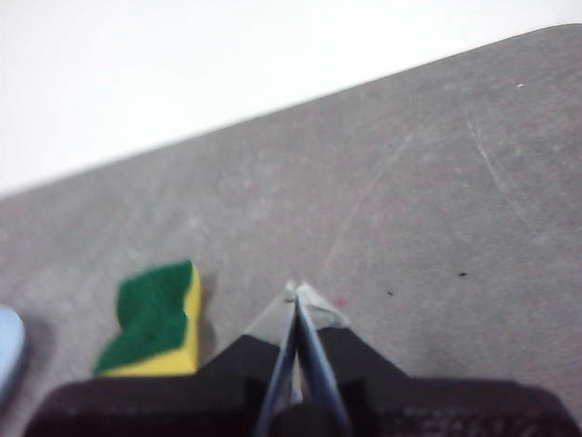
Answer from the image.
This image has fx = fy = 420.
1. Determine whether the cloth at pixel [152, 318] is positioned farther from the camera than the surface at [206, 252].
No
